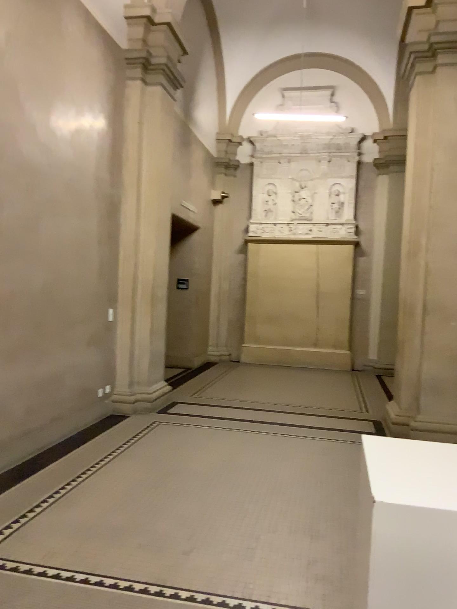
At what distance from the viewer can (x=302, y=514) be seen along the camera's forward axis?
337 centimetres

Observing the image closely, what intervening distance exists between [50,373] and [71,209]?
5.21 ft

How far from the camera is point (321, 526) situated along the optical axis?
321 cm

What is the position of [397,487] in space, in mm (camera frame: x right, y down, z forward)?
(450, 495, 1353)

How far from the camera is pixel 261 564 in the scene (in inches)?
108

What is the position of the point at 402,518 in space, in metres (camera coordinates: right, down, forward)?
(0.43, 0.54, 1.25)

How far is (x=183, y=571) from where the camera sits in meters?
2.65

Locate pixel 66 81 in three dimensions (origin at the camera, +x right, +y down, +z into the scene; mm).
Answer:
(-1550, -2113, 4812)

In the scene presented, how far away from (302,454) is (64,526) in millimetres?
2238

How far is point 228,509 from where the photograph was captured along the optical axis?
3408 millimetres

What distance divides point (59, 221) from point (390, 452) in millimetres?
3897

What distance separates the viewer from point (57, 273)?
4.66m

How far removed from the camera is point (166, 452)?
4.53m

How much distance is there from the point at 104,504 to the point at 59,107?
137 inches

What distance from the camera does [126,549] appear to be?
285cm

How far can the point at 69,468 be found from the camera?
4.05m

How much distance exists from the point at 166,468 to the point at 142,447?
22.9 inches
